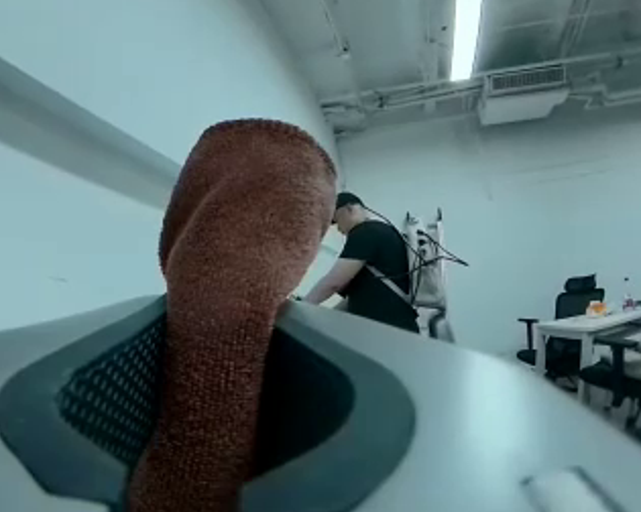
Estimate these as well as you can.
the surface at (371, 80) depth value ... 3.07 meters.
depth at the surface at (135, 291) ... 1.03 meters.
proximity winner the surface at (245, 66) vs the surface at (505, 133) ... The surface at (245, 66).
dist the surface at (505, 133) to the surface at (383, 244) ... 3.03 meters.
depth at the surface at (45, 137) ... 0.60 meters.
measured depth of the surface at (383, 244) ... 1.47 meters.
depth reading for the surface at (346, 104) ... 3.22 meters.
